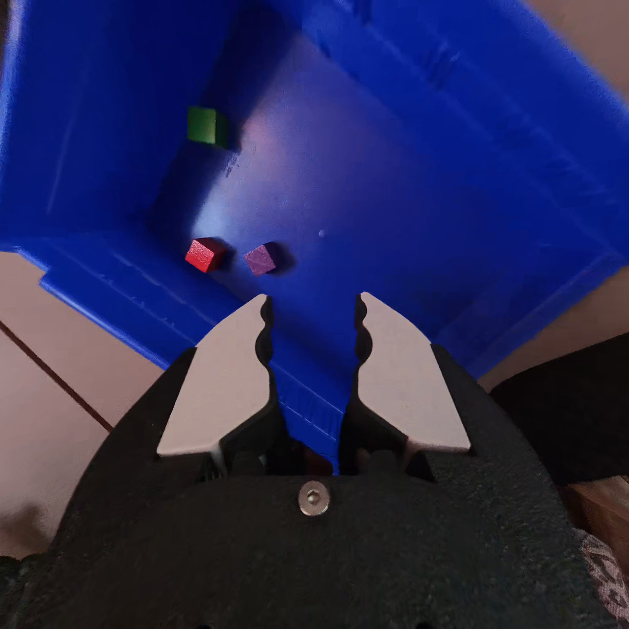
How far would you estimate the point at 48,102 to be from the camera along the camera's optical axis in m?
0.13

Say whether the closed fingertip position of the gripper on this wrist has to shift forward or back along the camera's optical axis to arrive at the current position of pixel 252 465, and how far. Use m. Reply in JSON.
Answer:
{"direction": "back", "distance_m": 0.086}

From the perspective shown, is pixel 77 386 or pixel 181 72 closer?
pixel 181 72

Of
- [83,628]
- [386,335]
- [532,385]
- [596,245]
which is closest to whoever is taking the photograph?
[83,628]

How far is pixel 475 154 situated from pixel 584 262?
0.09 m

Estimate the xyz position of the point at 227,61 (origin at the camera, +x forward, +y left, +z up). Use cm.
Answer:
(18.1, 6.0, 17.4)

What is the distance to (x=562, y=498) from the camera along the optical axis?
0.26m

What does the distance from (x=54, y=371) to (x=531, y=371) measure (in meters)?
0.50

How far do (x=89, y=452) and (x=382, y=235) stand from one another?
458 millimetres

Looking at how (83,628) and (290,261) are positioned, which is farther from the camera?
(290,261)

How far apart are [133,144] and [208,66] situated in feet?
0.24

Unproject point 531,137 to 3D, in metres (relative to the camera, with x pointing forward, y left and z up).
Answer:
(0.118, -0.097, 0.079)

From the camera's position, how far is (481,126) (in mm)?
134

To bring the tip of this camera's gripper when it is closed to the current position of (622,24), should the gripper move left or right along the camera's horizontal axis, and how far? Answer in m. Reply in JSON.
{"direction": "right", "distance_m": 0.177}

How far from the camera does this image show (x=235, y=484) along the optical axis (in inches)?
2.04

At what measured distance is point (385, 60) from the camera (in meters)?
0.14

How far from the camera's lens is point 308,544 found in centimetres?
4.4

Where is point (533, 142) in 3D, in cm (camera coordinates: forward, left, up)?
(12.0, -10.0, 7.8)

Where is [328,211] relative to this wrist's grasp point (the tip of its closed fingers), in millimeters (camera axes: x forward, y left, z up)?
(62, -11, 72)

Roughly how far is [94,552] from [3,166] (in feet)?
0.59

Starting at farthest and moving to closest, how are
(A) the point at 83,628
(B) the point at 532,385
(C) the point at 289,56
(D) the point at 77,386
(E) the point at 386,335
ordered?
(D) the point at 77,386, (B) the point at 532,385, (C) the point at 289,56, (E) the point at 386,335, (A) the point at 83,628

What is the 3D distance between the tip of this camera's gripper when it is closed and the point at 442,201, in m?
0.13

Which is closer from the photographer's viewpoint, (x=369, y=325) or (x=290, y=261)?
(x=369, y=325)

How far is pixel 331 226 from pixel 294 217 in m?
0.03

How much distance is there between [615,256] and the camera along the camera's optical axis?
0.15m

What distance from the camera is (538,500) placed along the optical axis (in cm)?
5.2

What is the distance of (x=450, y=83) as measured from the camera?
12.4 cm
